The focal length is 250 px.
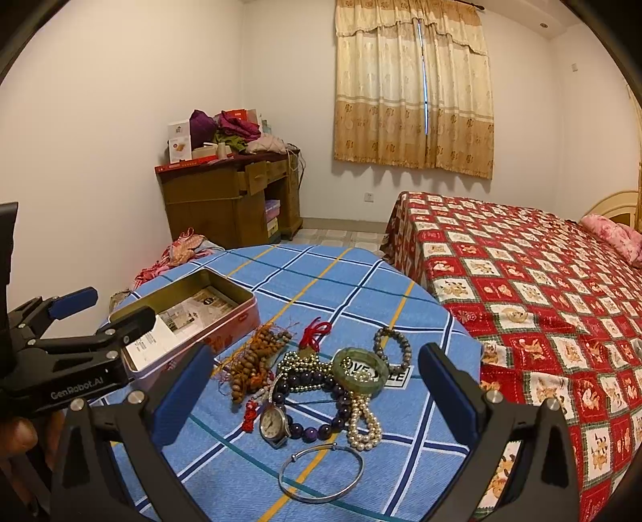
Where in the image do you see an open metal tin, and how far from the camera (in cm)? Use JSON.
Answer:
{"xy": [189, 317], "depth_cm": 35.3}

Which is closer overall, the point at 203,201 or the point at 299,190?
the point at 203,201

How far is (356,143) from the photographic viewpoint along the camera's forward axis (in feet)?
6.27

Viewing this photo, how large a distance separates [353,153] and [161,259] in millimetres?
1739

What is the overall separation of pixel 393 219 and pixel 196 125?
135.9 centimetres

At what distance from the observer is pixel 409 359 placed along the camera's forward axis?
255mm

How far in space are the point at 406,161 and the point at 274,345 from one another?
6.865 feet

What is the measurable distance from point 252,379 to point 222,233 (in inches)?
49.58

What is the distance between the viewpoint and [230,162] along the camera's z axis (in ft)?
3.71

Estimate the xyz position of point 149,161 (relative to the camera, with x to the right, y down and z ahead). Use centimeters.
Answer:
(-97.8, -67.5, 111.8)

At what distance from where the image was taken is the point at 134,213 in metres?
1.09

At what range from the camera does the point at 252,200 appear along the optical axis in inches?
53.66

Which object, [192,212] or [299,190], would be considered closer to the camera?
[192,212]

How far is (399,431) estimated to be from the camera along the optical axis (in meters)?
0.18

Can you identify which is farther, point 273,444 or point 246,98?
point 246,98

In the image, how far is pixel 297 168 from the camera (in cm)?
212.2

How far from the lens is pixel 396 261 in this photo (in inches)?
49.22

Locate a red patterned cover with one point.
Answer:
(542, 289)

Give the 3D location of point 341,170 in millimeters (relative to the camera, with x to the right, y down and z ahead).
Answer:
(260, -952, 2123)
